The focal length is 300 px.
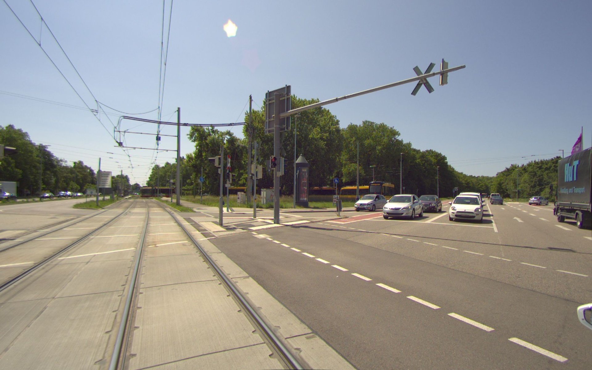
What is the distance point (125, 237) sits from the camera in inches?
385

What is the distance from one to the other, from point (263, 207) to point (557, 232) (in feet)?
68.9

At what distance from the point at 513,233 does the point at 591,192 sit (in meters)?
4.99

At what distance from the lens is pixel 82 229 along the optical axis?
11.7m

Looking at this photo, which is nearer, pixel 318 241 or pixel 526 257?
pixel 526 257

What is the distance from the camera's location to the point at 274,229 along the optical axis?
11916 millimetres

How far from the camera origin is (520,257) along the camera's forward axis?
7106mm

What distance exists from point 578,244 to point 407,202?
8.97 meters

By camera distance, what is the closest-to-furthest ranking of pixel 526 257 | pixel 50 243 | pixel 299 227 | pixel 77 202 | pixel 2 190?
pixel 526 257 < pixel 50 243 < pixel 299 227 < pixel 77 202 < pixel 2 190

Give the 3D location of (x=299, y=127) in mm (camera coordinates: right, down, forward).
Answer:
(185, -9504, 50566)

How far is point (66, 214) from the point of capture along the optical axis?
18.5m

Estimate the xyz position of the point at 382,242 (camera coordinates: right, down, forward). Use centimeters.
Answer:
(243, 153, 873)

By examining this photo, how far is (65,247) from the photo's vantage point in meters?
8.10

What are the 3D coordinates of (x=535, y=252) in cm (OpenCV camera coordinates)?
(604, 161, 774)

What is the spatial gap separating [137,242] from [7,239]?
419 centimetres

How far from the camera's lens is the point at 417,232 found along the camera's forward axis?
11178 mm

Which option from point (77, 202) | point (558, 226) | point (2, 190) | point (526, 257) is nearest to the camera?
point (526, 257)

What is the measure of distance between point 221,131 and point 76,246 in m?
46.3

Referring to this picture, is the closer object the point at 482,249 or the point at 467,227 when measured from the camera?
the point at 482,249

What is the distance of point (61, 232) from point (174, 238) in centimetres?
449

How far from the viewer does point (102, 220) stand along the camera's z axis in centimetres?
1512

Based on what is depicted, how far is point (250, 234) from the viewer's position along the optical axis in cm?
1061
